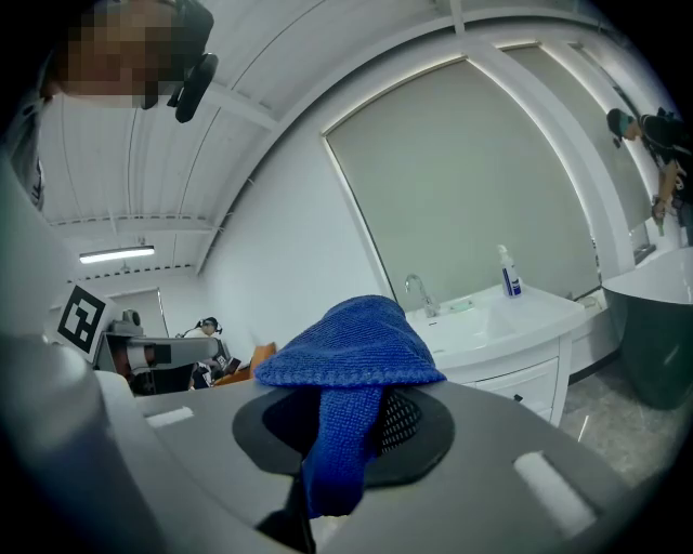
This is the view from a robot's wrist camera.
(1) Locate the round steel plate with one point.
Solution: not in this picture
(2) Let me know whether the spot at (236, 148) is farther from the camera than 0.92 m. True or false?
Solution: true
(3) Is a blue knitted cloth in the frame? True or false?
Solution: true
(4) Estimate how far from the lens the spot at (428, 184) is. (in metres) Leave out the unit.
Solution: 0.919
